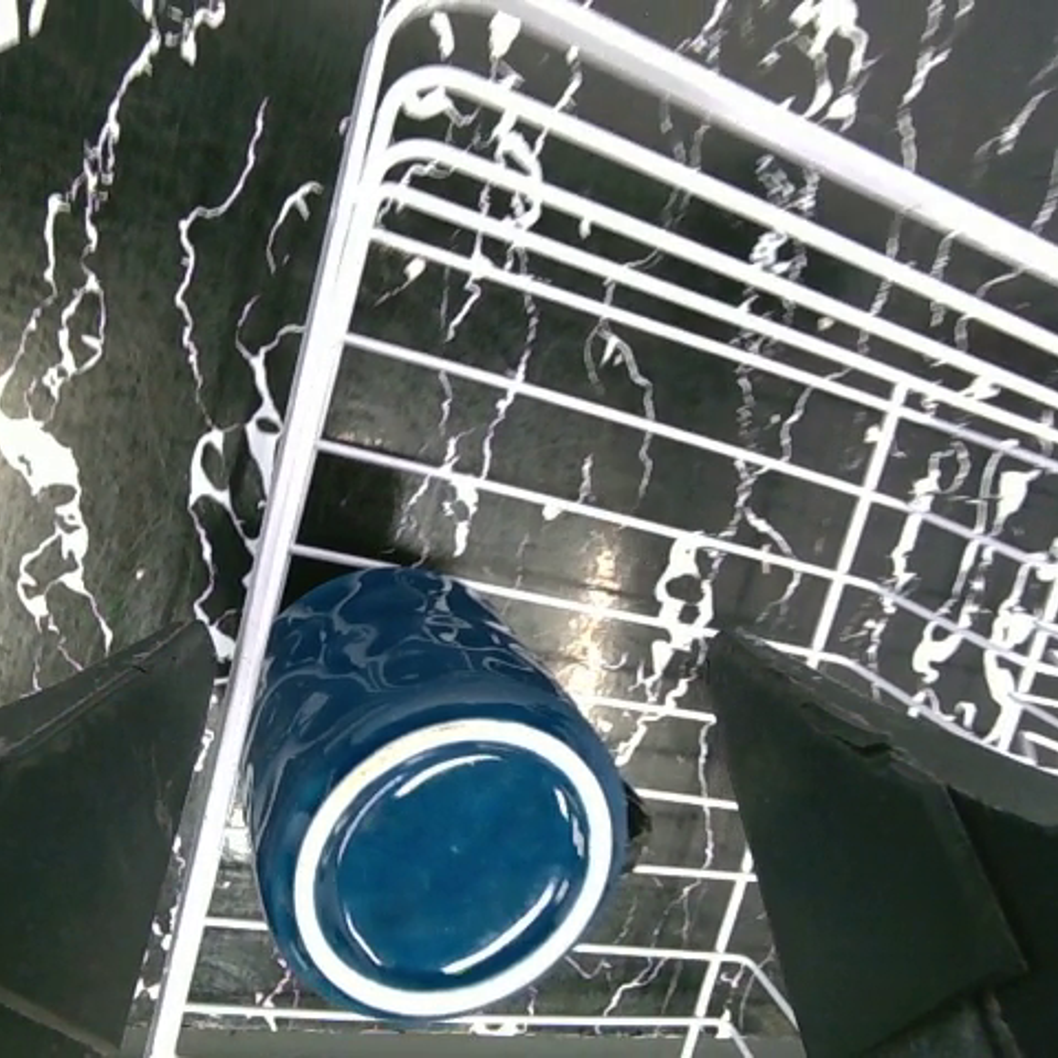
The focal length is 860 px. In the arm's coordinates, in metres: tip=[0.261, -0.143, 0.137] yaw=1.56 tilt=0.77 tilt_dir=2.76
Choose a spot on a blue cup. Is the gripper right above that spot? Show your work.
Blue cup: at (439, 803)
Spot straight below the gripper: (333, 536)
Error right in the image ≈ 0.002 m
Error up in the image ≈ -0.040 m
Image right, in the arm's axes = (cos(yaw), sin(yaw)) = (cos(1.56), sin(1.56)) = (0.011, 1.000)
Image up, in the arm's axes = (-sin(yaw), cos(yaw)) = (-1.000, 0.011)
Move = error right × image right + error up × image up = 0.002 × (0.011, 1.000) + (-0.040) × (-1.000, 0.011) = (0.040, 0.002) m
Goal = tip + move = (0.261, -0.143) + (0.040, 0.002) = (0.301, -0.141) m
Distance to move = √(0.040² + 0.002²) = 0.040 m
Lined up (within 0.02 m)? 0.040 ≥ 0.02, so no
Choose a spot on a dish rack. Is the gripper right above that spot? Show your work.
Dish rack: at (959, 441)
Spot straight below the gripper: (333, 536)
Error right in the image ≈ 0.252 m
Error up in the image ≈ 0.029 m
Image right, in the arm's axes = (cos(yaw), sin(yaw)) = (cos(1.56), sin(1.56)) = (0.011, 1.000)
Image up, in the arm's axes = (-sin(yaw), cos(yaw)) = (-1.000, 0.011)
Move = error right × image right + error up × image up = 0.252 × (0.011, 1.000) + 0.029 × (-1.000, 0.011) = (-0.026, 0.252) m
Goal = tip + move = (0.261, -0.143) + (-0.026, 0.252) = (0.235, 0.109) m
Distance to move = √((-0.026)² + 0.252²) = 0.253 m
Lined up (within 0.02 m)? 0.253 ≥ 0.02, so no
